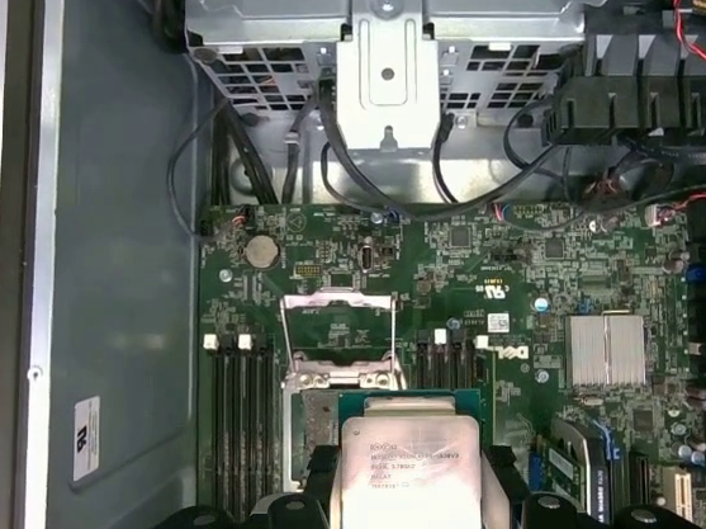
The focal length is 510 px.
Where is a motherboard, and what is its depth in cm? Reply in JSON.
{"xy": [327, 301], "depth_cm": 31.1}
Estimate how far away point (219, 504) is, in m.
0.301
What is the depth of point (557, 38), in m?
0.241
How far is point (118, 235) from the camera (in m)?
0.222
